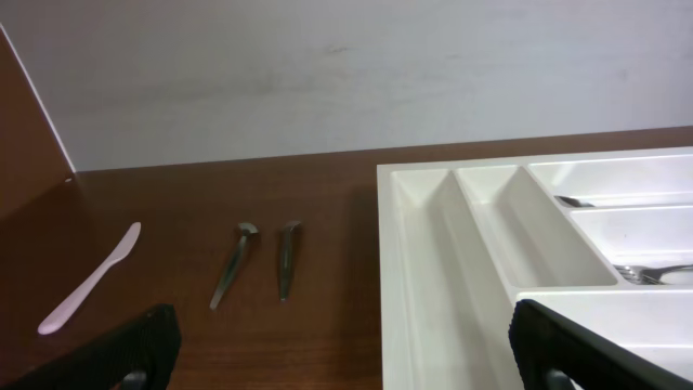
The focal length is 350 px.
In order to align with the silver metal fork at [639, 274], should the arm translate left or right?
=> right
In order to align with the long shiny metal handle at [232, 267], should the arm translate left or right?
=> left
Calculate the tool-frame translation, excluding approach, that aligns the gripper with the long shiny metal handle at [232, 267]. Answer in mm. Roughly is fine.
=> left by 123 mm, then down by 160 mm
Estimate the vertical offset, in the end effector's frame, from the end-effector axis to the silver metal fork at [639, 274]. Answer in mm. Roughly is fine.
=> down by 129 mm
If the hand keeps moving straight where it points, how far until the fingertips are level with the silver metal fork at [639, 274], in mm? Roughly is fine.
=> 180 mm
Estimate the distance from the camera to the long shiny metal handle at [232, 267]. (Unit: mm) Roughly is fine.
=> 373 mm
